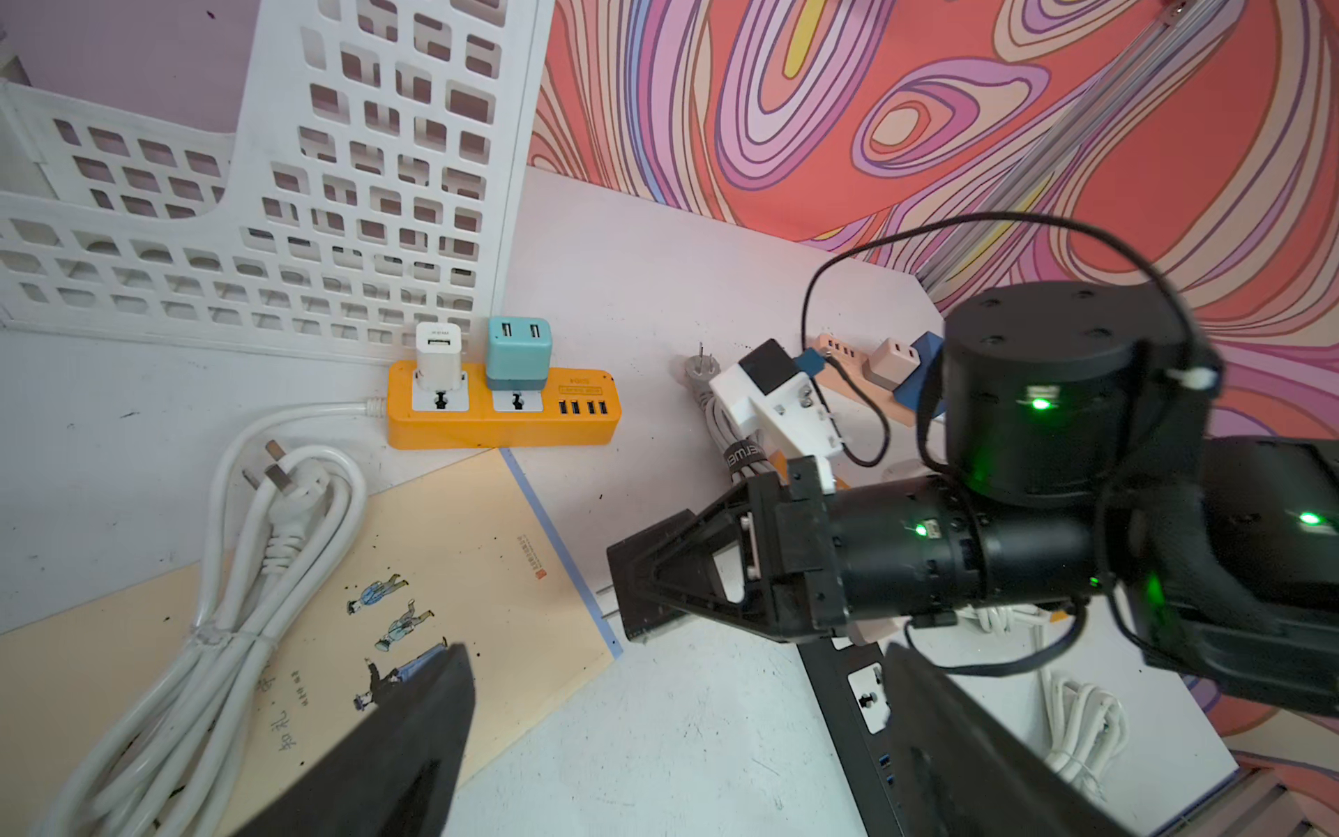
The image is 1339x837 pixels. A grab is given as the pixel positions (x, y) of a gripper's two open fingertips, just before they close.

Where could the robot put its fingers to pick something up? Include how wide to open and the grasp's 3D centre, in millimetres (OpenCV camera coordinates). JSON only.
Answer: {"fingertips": [[1027, 691], [1100, 797]], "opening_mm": 79, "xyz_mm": [327, 259, 391]}

